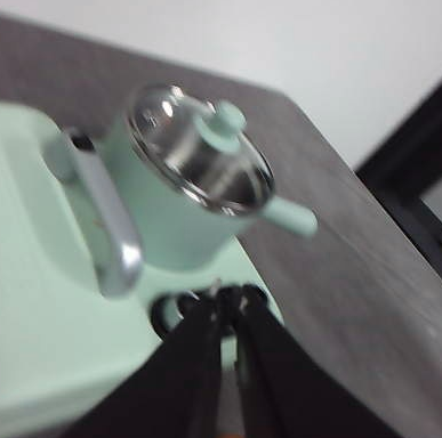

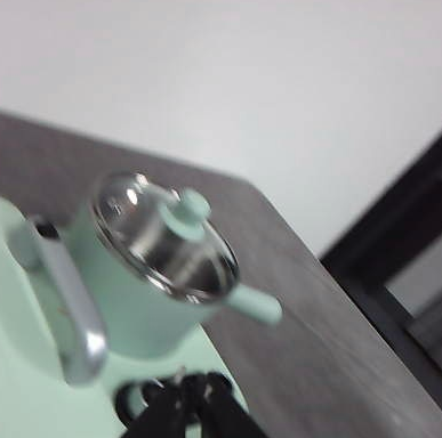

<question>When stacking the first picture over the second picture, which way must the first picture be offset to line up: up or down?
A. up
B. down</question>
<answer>B. down</answer>
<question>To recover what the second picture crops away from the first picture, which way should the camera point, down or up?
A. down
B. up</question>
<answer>A. down</answer>
